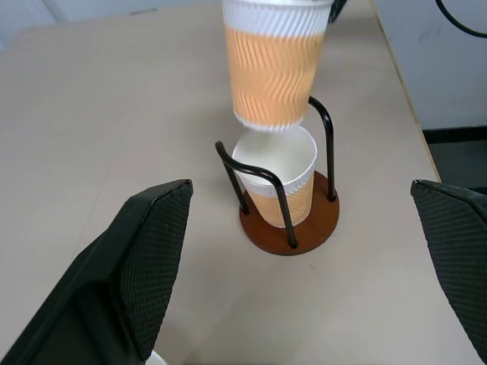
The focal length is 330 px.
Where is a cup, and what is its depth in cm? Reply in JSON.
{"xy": [275, 23], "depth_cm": 18.2}
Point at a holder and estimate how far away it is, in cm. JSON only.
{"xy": [278, 241], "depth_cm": 32.3}
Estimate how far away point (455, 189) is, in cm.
8.7
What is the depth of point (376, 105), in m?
0.424
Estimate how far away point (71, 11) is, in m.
0.900
